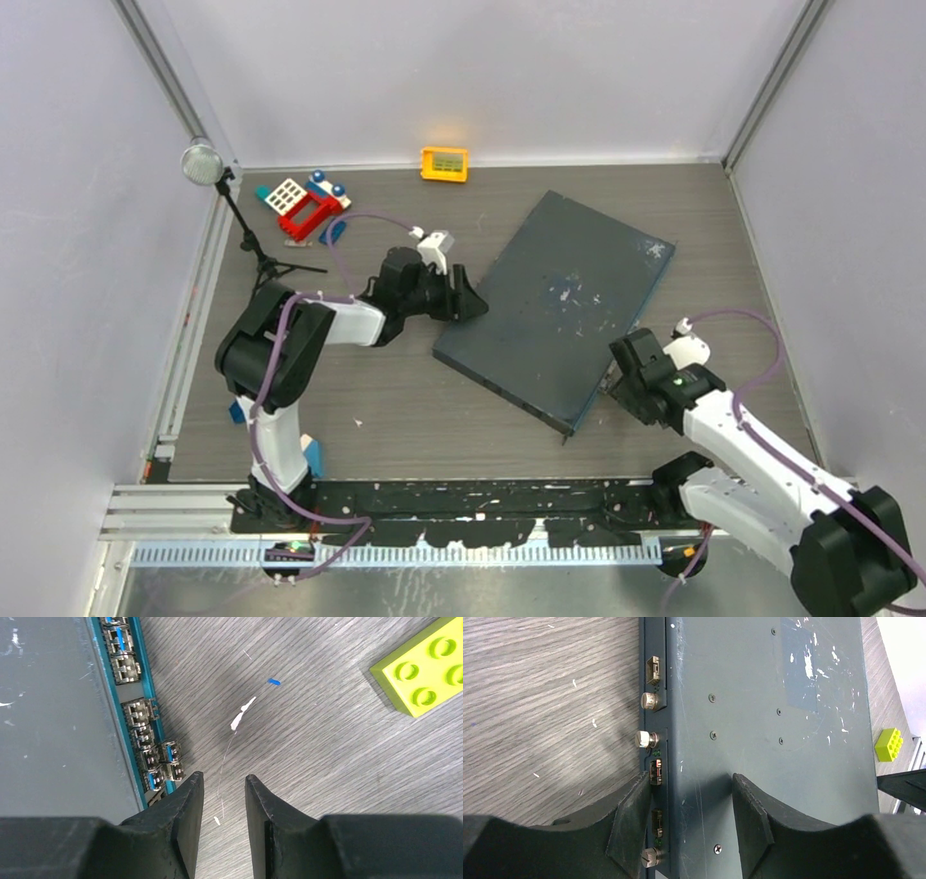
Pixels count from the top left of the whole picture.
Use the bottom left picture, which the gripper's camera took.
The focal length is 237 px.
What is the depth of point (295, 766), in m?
0.161
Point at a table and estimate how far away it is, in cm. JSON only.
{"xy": [328, 753], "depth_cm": 15.4}
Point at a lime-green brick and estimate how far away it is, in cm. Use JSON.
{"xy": [425, 678], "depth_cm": 11.5}
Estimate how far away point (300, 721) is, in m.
0.150
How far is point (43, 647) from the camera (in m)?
0.122
